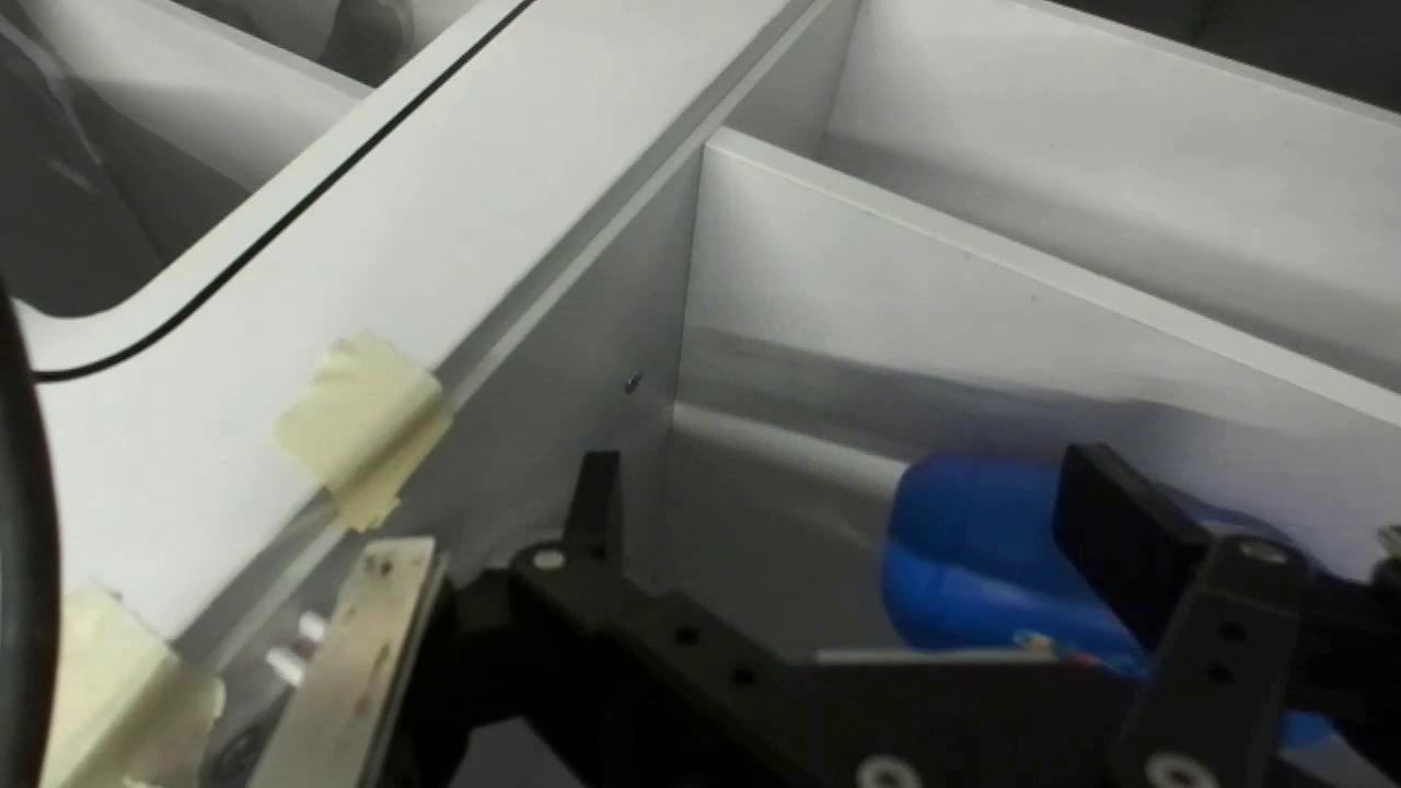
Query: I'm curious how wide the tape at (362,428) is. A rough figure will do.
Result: Approx. 0.02 m.
